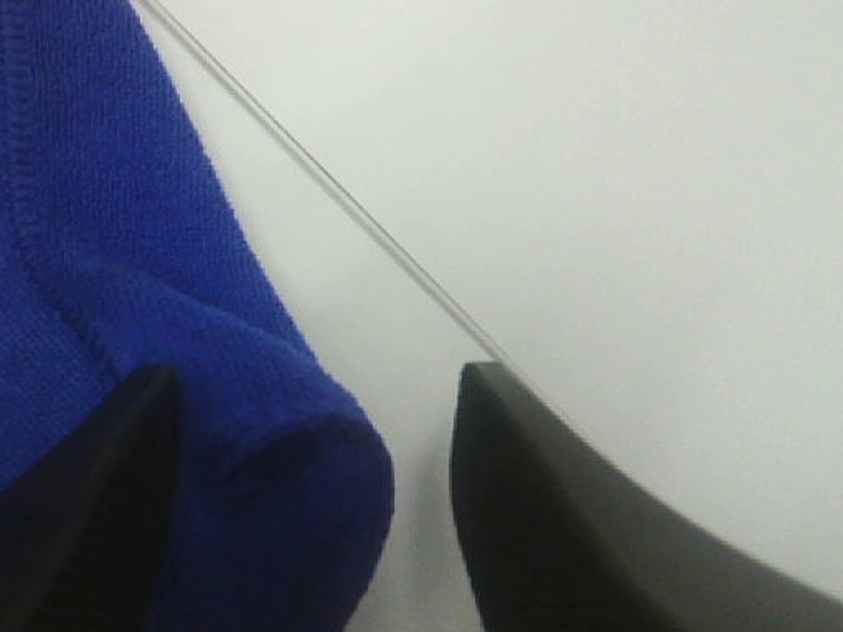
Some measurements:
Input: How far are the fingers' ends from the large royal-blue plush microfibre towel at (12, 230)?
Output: 3.0 inches, roughly.
